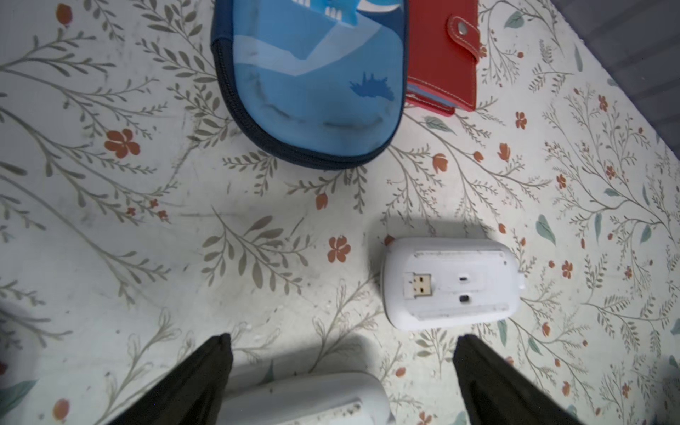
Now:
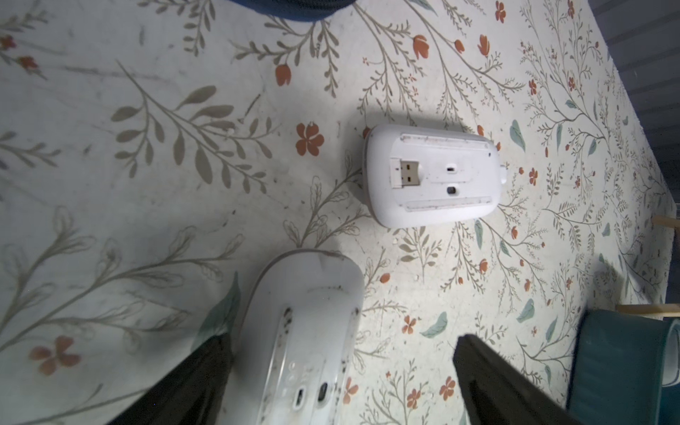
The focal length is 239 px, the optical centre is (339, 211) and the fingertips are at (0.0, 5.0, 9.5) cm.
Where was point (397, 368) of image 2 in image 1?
out of view
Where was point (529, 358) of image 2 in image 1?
out of view
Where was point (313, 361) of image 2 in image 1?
out of view
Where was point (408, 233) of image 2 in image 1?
[425, 330]
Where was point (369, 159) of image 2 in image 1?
[386, 272]
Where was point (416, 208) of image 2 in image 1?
[427, 317]
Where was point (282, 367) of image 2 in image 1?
out of view
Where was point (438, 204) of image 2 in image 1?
[450, 313]
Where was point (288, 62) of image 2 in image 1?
[326, 191]
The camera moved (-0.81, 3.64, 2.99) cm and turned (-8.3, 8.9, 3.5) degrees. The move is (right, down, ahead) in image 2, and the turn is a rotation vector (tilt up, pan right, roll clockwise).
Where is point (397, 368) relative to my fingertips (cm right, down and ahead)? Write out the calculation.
Match in image 1: out of view, so can't triangulate
Depth by eye ≈ 15.6 cm
Right of the camera ≈ 3.8 cm
Down from the camera ≈ 9.6 cm
Offset = (right, down, depth) - fingertips = (3.8, 9.6, 15.6) - (0.0, 5.0, 9.5) = (3.8, 4.6, 6.1) cm
Would the fingertips close on that exact spot? no
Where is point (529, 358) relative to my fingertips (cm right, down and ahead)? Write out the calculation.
Match in image 1: out of view, so can't triangulate
Depth by eye ≈ 23.9 cm
Right of the camera ≈ 19.0 cm
Down from the camera ≈ 13.8 cm
Offset = (right, down, depth) - fingertips = (19.0, 13.8, 23.9) - (0.0, 5.0, 9.5) = (19.0, 8.8, 14.4) cm
Would the fingertips close on that exact spot? no
